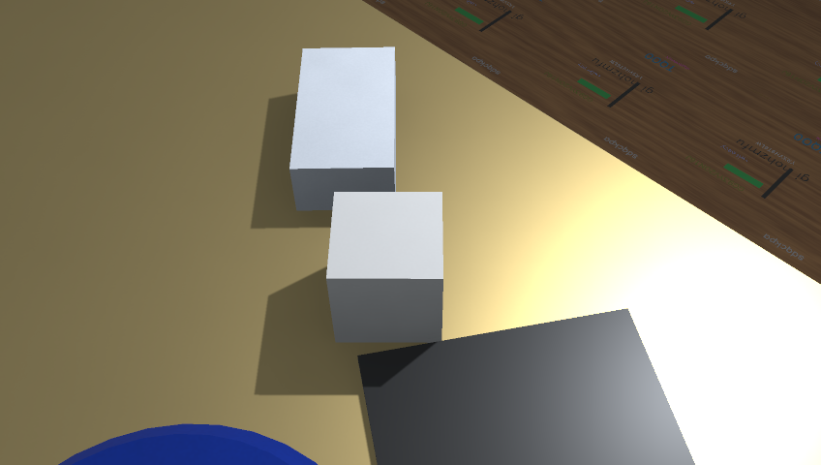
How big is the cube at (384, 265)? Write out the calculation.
True size ≈ 5.0 cm
Endpoints: (384, 192), (384, 342)
Apparent size = 342 − 192 = 150 px
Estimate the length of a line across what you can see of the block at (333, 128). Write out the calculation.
True size ≈ 3.7 cm
Endpoints: (294, 128), (395, 128)
Apparent size = 395 − 294 = 101 px
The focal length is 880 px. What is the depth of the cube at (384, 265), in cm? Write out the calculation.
Distance = focal length × true size / apparent size = 880 × 5.0 / 150 = 29.3 cm
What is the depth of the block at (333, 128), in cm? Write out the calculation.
Distance = focal length × true size / apparent size = 880 × 3.7 / 101 = 32.2 cm
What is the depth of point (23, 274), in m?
0.314
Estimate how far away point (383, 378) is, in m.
0.282
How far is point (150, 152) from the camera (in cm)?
35.2
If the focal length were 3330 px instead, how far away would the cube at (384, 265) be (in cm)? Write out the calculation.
Distance = focal length × true size / apparent size = 3330 × 5.0 / 150 = 111.0 cm
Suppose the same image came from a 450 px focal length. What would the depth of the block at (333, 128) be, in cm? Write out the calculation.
Distance = focal length × true size / apparent size = 450 × 3.7 / 101 = 16.5 cm
